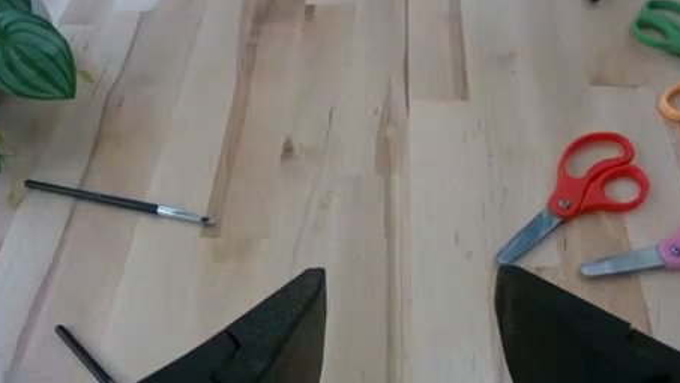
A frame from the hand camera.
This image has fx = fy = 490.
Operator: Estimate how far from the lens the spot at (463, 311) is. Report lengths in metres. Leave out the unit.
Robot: 0.267
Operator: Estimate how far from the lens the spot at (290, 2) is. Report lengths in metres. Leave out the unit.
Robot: 0.424
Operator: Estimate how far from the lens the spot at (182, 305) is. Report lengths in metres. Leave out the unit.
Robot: 0.288
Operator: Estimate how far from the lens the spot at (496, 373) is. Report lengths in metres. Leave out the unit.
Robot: 0.248
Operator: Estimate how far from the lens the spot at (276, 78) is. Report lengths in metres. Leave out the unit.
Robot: 0.377
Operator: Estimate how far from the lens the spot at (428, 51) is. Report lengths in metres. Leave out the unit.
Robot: 0.375
